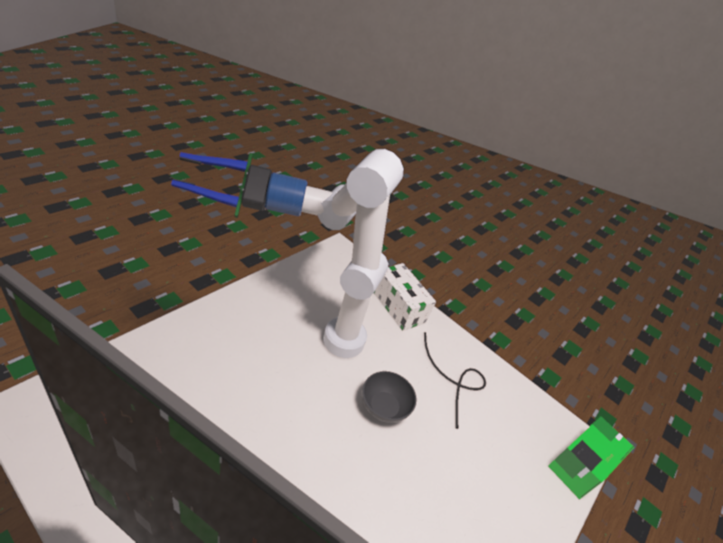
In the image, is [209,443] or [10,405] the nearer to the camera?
[209,443]

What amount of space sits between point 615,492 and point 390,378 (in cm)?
139.1

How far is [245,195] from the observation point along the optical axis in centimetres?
81.4

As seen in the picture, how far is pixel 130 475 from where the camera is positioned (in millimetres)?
361

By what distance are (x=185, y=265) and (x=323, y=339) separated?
140.1 centimetres

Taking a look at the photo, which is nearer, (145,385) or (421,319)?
(145,385)

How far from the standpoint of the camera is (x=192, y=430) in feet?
0.792

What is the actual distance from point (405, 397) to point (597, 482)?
33.0 cm

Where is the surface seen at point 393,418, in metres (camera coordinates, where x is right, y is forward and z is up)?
(0.056, 0.795, -0.255)

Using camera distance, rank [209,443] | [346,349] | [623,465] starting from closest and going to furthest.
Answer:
[209,443]
[346,349]
[623,465]

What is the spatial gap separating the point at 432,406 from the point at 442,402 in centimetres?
2.4

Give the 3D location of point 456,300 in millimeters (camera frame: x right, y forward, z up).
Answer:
(479, 2298, -148)

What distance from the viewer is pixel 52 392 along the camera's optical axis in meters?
0.359

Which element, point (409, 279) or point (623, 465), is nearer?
point (409, 279)

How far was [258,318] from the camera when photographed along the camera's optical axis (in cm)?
90.5

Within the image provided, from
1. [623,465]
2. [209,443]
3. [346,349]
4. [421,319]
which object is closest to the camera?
[209,443]

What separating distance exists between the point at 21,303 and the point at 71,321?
4.8 cm

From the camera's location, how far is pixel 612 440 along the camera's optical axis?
78.4cm

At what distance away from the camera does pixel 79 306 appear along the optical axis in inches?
70.66

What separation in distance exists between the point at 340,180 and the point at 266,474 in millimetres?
2761

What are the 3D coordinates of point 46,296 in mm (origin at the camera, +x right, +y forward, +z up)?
(-191, 277, -15)

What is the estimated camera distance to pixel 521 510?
731 mm

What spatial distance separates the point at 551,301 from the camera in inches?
96.75
